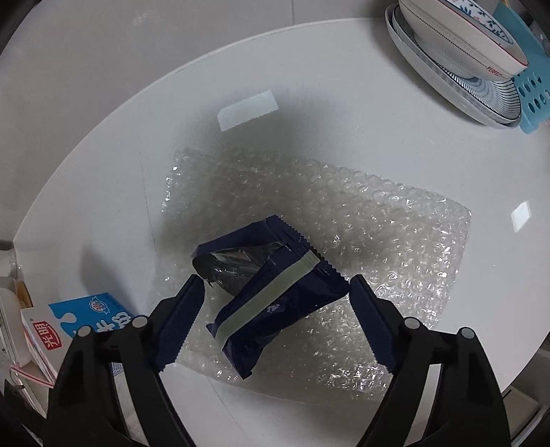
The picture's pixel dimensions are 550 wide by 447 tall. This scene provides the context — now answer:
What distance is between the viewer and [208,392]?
144 mm

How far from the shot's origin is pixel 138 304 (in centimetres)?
15.8

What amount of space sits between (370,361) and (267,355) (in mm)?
80

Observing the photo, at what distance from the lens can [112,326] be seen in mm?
129

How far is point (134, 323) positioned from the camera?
6.6 centimetres

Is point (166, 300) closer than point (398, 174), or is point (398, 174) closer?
point (166, 300)

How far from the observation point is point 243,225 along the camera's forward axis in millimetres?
151

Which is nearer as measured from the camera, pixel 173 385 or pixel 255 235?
pixel 255 235

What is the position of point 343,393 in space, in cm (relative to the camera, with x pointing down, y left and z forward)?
(13.9, -5.5, 13.1)

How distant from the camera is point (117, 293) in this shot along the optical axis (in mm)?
162

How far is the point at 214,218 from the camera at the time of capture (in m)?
0.155

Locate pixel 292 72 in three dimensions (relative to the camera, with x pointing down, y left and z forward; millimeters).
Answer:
(-134, -15, 160)

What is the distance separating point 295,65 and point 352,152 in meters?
0.100

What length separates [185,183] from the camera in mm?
161

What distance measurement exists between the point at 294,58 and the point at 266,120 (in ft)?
0.258

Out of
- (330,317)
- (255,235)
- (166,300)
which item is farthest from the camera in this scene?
(330,317)

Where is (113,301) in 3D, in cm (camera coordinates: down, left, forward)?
(7.6, 15.7, 15.7)

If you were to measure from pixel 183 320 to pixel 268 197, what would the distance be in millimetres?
98

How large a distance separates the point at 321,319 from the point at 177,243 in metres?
0.121

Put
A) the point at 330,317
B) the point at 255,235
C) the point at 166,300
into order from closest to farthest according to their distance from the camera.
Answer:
1. the point at 166,300
2. the point at 255,235
3. the point at 330,317

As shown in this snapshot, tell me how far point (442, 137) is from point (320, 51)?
0.462 ft

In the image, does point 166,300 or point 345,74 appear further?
point 345,74

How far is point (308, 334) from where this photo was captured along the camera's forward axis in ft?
0.455
